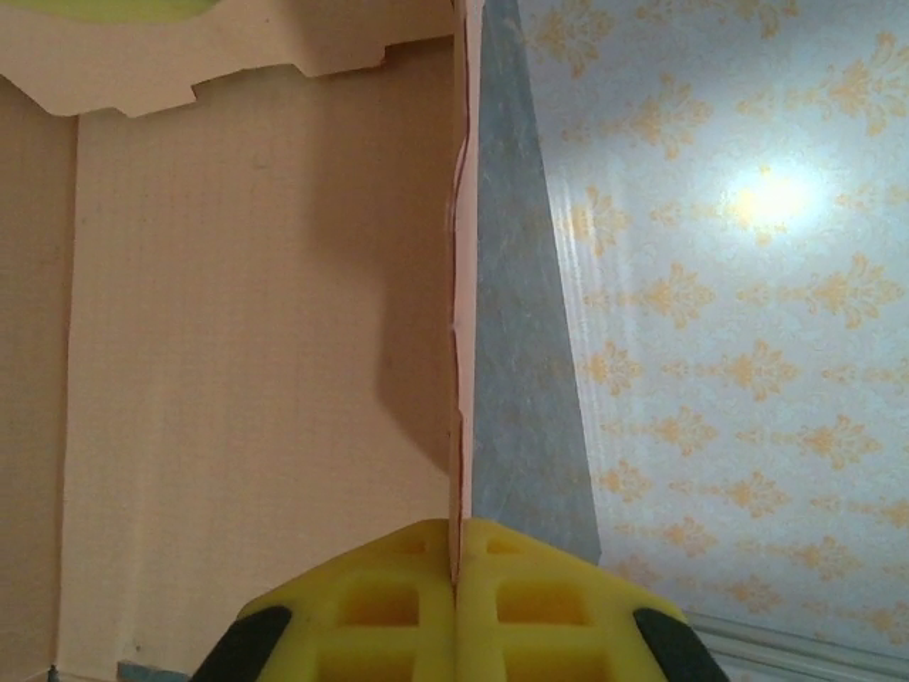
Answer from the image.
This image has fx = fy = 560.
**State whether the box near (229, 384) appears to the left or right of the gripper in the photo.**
Left.

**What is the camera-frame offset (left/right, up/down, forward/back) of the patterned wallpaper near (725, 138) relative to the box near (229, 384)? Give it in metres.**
0.256 meters right, 0.154 meters up and 0.226 meters forward.

